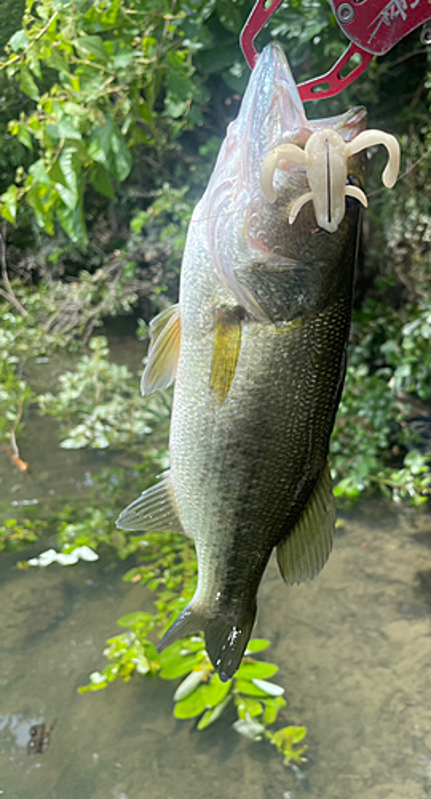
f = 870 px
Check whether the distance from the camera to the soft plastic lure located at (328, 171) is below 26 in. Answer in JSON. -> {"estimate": true}
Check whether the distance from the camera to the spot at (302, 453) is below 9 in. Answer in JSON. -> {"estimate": false}
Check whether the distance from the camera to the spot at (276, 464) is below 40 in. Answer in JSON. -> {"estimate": true}
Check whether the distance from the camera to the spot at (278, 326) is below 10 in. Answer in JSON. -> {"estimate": false}
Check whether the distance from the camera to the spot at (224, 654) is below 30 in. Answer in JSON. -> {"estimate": true}
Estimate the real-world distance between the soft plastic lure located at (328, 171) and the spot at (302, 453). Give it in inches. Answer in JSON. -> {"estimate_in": 7.3}
